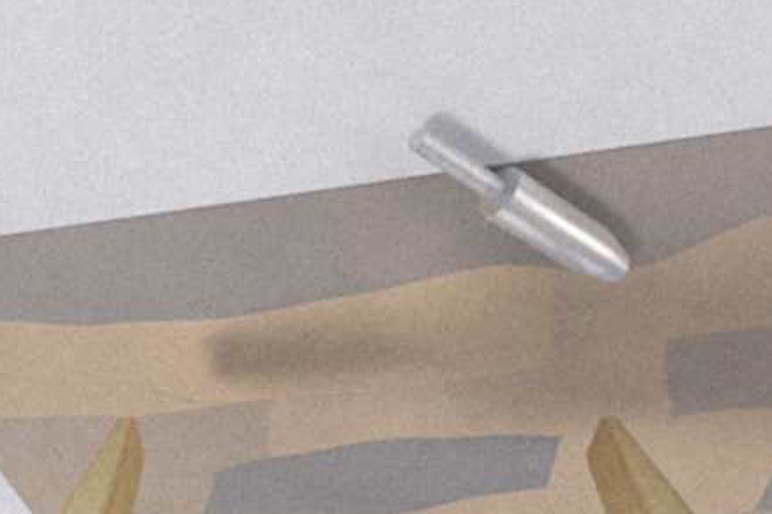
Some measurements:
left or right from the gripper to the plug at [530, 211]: right
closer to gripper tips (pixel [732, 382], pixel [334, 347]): pixel [334, 347]
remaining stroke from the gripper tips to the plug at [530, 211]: 1.1 centimeters
